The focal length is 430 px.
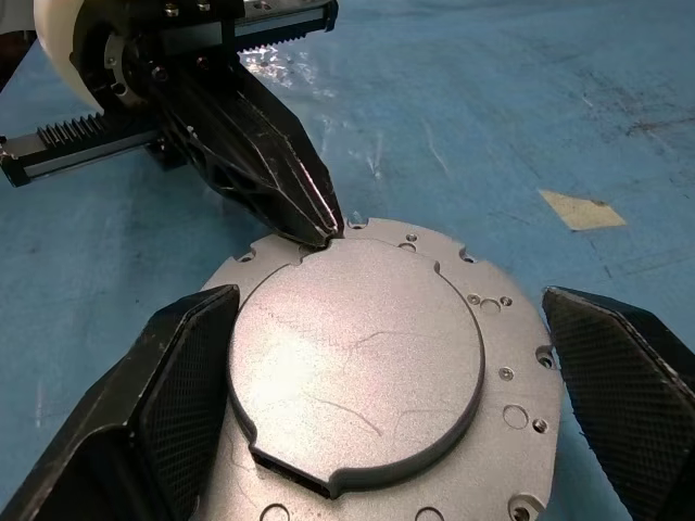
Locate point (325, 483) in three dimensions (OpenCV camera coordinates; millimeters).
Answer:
(-3, 37, 69)

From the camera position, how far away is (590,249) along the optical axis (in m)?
0.168

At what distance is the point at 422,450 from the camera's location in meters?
0.073

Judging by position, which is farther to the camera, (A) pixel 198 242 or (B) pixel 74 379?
(A) pixel 198 242

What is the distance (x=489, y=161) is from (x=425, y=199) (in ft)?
0.151

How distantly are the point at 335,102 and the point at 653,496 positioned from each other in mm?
234

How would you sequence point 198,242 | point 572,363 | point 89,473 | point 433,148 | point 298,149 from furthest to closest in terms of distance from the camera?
point 433,148 > point 198,242 > point 298,149 > point 572,363 > point 89,473

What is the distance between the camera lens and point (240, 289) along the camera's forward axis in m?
0.104

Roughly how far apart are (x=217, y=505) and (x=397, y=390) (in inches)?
1.47

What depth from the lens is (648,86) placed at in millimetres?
264

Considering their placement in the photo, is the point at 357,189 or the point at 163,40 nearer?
the point at 163,40

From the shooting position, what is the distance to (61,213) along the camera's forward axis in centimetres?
18.7

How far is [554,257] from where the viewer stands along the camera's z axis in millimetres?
165

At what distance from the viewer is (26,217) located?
7.35 inches

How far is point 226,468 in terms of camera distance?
7.6 cm

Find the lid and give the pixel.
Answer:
(358, 369)

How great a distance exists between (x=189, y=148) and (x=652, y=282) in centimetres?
16.8

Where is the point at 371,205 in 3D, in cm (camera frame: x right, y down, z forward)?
(1.2, -2.5, 19.0)
